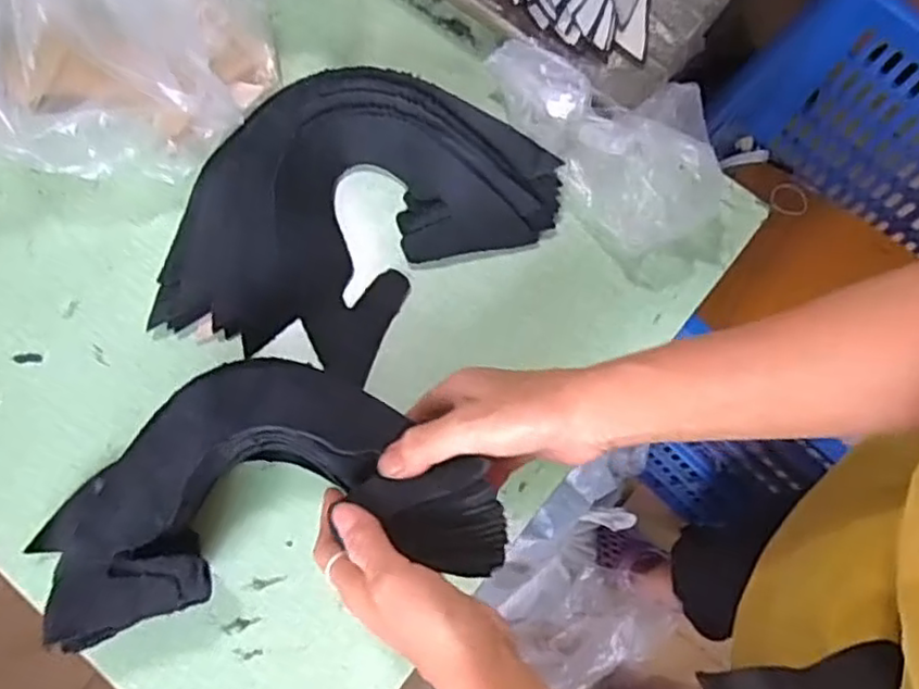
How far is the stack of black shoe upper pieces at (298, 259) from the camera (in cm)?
49.7
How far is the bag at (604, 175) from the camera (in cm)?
49.9
